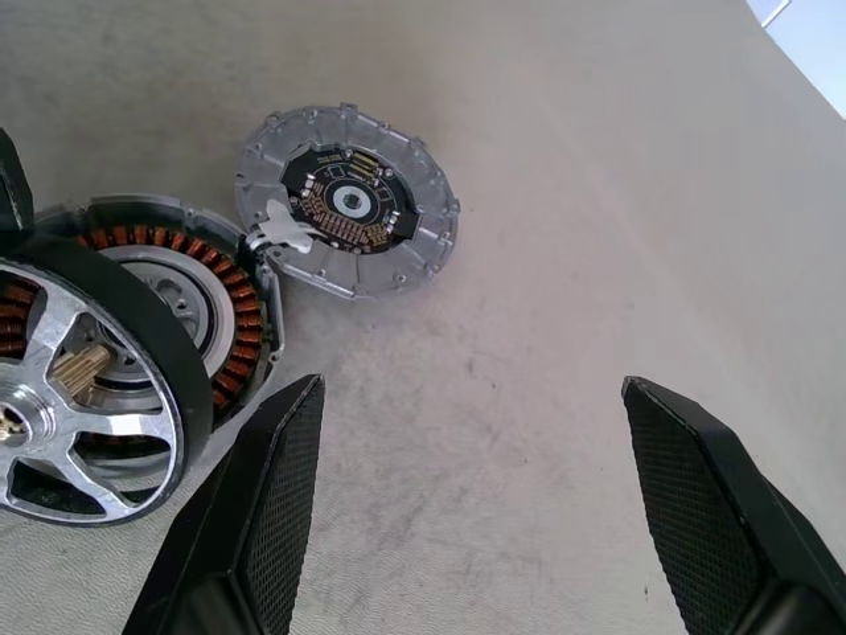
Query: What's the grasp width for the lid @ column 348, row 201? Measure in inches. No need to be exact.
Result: My estimate is 4 inches.
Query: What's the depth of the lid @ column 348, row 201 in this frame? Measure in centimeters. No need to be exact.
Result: Close to 21 centimeters.
